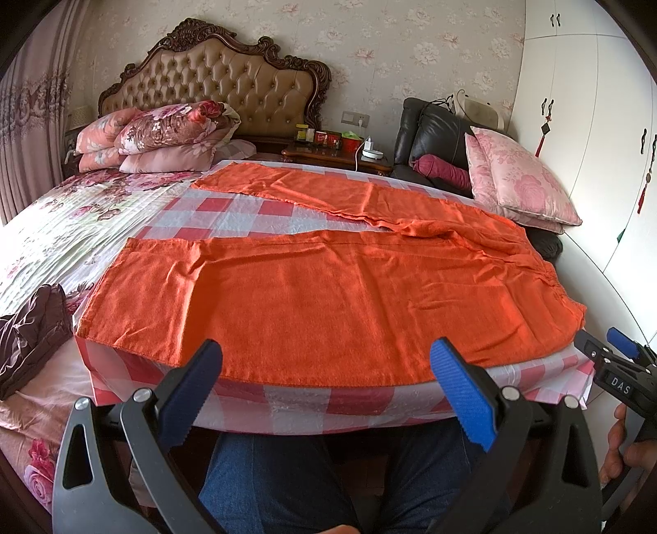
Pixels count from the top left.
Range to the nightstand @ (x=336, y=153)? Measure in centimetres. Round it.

127 centimetres.

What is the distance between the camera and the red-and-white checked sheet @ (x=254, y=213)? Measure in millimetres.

394 millimetres.

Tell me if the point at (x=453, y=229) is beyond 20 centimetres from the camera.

Yes.

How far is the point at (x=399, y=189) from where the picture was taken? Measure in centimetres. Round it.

57 centimetres.

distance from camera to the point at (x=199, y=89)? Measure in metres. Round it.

1.27 metres.

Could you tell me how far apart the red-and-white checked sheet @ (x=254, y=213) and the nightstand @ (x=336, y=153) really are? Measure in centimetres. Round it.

104 centimetres.

